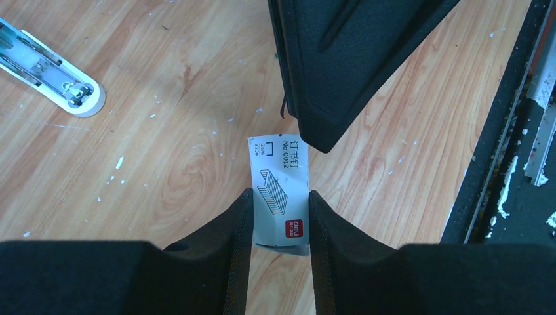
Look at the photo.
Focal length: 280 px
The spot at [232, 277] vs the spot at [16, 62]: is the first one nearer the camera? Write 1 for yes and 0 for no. 1
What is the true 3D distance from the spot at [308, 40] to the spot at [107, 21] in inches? Close to 7.7 inches.
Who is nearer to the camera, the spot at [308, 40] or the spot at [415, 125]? That's the spot at [308, 40].
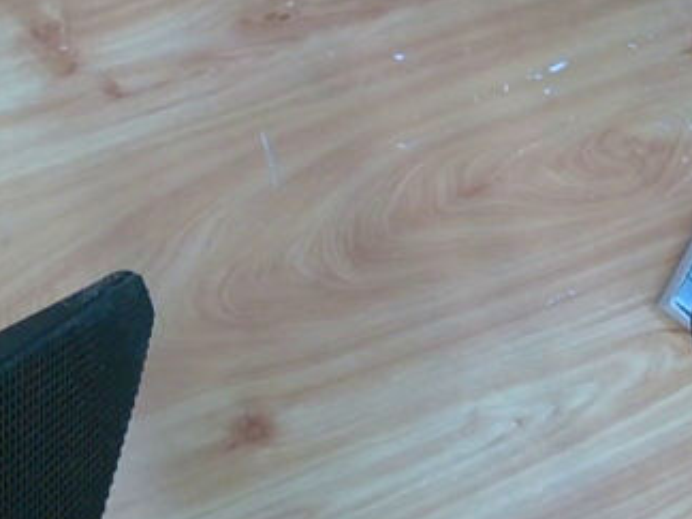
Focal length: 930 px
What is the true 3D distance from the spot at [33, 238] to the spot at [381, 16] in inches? Close to 6.5 inches.
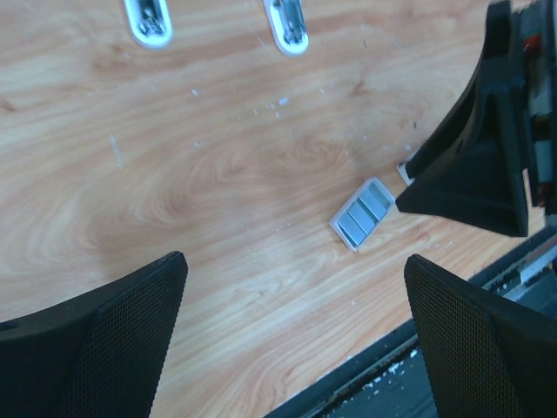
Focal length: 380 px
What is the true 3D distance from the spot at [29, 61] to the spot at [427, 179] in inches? Close to 10.3 inches.
